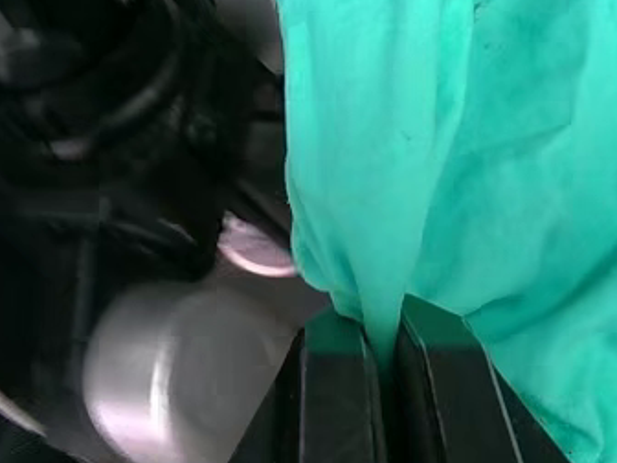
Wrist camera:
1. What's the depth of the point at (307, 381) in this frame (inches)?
Approximately 2.8 in
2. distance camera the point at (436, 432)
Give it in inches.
Approximately 2.7 in
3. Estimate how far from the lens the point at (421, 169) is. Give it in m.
Approximately 0.086 m
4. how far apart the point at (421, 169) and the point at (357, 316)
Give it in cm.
Approximately 1.9 cm
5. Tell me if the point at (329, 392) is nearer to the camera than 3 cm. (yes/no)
No
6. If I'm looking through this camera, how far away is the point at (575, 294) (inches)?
Approximately 4.4 in
